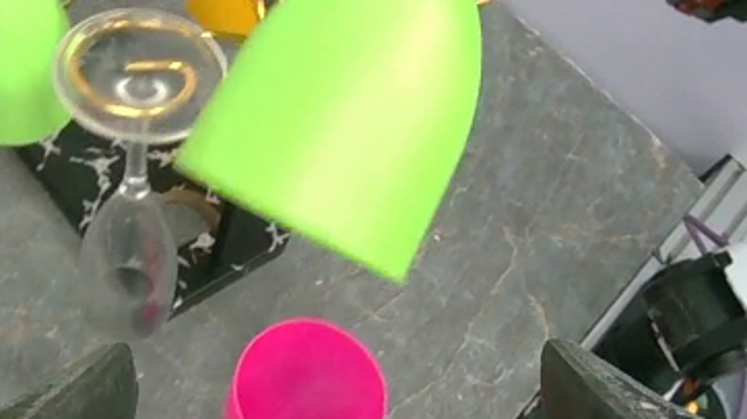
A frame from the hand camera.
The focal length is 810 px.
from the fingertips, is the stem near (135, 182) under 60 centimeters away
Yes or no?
yes
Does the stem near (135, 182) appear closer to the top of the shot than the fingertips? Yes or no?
yes
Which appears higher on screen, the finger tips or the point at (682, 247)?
the point at (682, 247)
